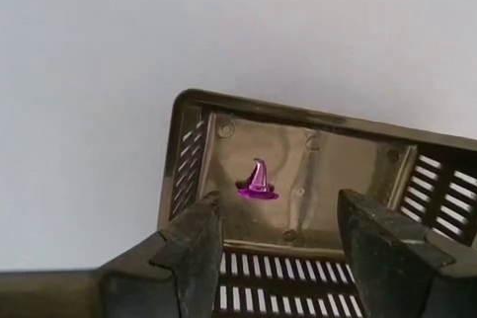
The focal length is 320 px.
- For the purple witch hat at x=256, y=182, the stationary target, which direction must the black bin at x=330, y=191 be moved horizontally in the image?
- left
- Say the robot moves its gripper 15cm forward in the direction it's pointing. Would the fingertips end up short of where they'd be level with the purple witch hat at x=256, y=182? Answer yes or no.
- no
